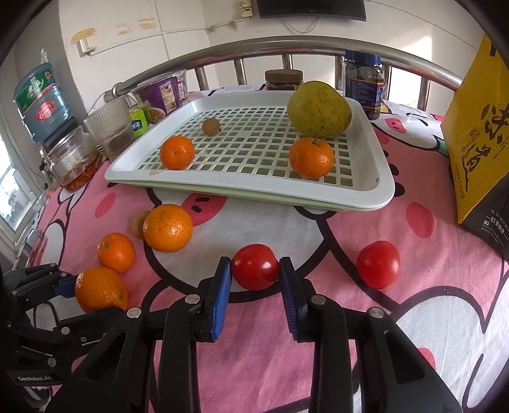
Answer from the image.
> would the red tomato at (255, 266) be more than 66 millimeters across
no
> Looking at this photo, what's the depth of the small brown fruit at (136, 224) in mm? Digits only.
149
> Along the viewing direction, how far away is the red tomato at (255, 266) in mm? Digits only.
108
